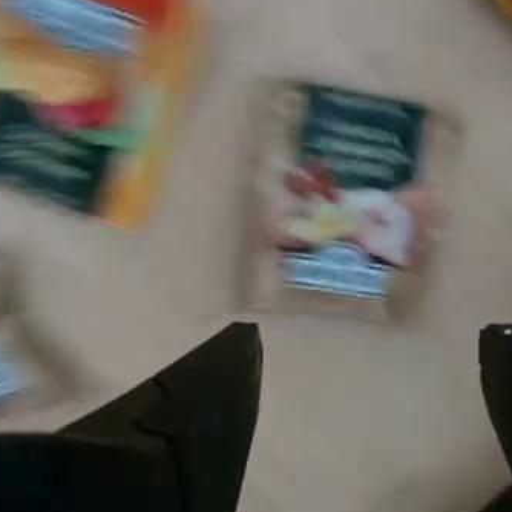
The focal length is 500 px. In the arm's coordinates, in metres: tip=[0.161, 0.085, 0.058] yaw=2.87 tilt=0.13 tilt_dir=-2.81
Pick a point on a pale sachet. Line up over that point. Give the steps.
Pale sachet: at (351, 201)
Where the gripper would land: (334, 245)
Offset right in the picture ≈ 0.006 m
Offset up in the picture ≈ 0.015 m
Picture right, in the arm's axes = (cos(yaw), sin(yaw)) = (cos(2.87), sin(2.87)) = (-0.963, 0.268)
Picture up, in the arm's axes = (-sin(yaw), cos(yaw)) = (-0.268, -0.963)
Move = offset right × picture right + offset up × picture up = 0.006 × (-0.963, 0.268) + 0.015 × (-0.268, -0.963) = (-0.010, -0.013) m
New position = tip + move = (0.161, 0.085) + (-0.010, -0.013) = (0.151, 0.072) m
Distance to move = √((-0.010)² + (-0.013)²) = 0.016 m
Lined up before the move (within 0.02 m)? 0.016 < 0.02, so yes
